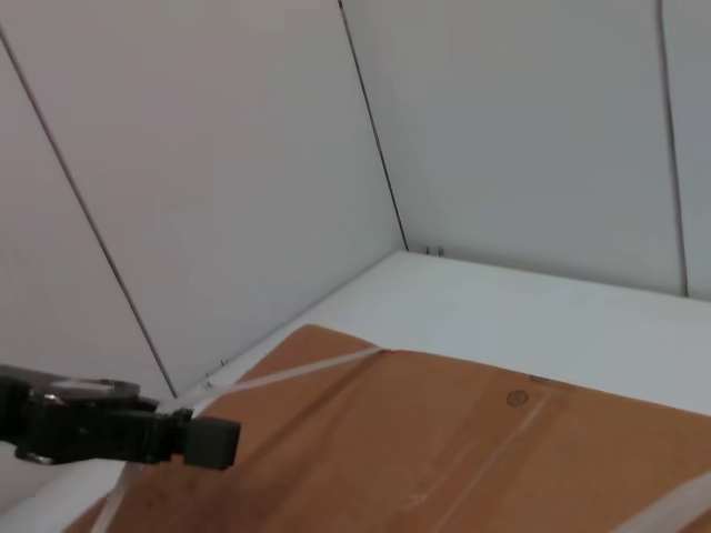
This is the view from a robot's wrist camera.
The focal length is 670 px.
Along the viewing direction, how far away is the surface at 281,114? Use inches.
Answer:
That's 34.6 inches.
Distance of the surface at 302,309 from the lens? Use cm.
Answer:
Around 94.7 centimeters.
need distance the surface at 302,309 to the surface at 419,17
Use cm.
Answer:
Close to 41.4 centimeters.
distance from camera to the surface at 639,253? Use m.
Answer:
Close to 0.759 meters.
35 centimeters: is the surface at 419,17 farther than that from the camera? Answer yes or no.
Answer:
Yes.
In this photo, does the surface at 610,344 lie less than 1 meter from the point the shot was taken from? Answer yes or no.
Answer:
Yes.
